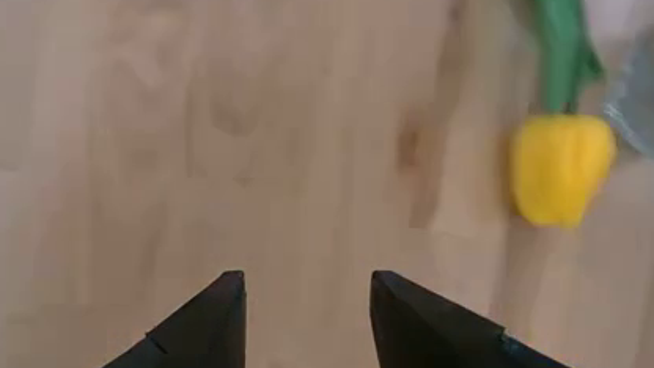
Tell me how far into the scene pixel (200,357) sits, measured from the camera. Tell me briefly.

7 cm, roughly.

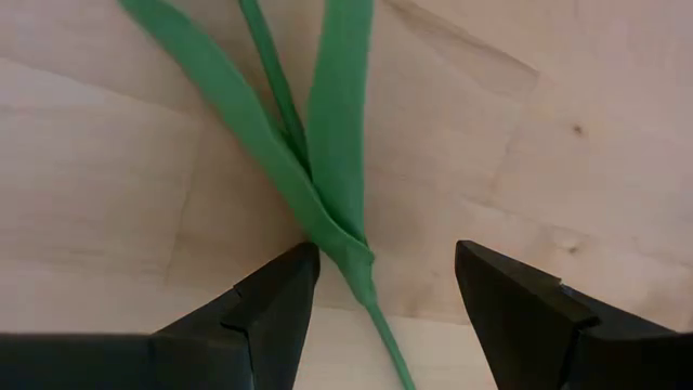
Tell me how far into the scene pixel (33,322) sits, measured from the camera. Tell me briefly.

8 cm, roughly.

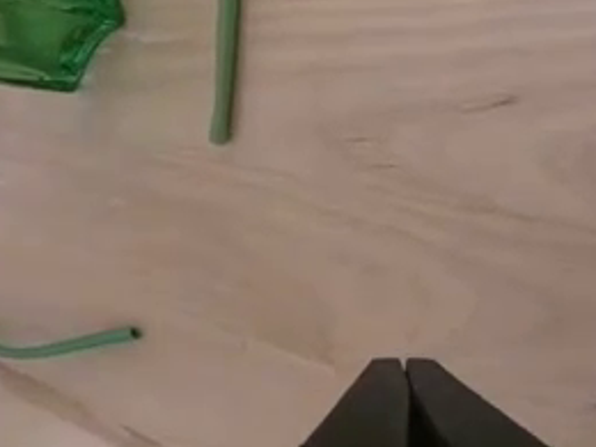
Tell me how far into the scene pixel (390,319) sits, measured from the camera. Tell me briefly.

17 cm, roughly.

